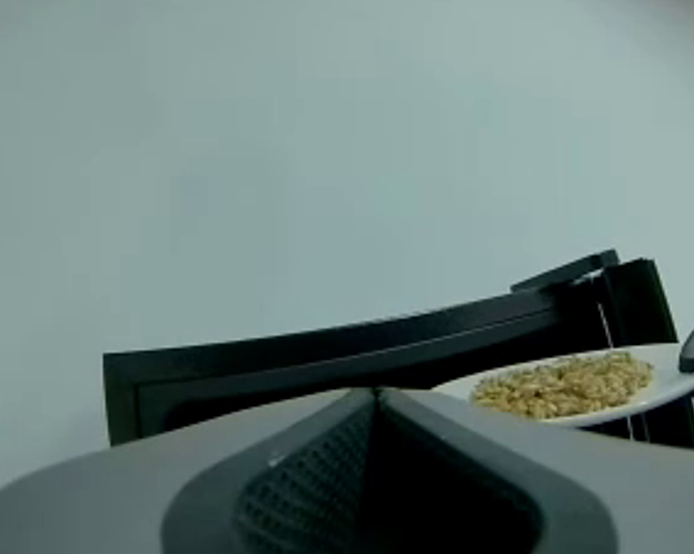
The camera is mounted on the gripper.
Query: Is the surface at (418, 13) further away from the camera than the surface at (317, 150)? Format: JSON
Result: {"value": true}
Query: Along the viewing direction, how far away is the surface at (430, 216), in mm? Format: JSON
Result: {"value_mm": 708}
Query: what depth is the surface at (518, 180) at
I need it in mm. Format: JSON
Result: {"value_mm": 755}
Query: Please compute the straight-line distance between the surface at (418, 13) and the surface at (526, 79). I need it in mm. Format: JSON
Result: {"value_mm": 343}
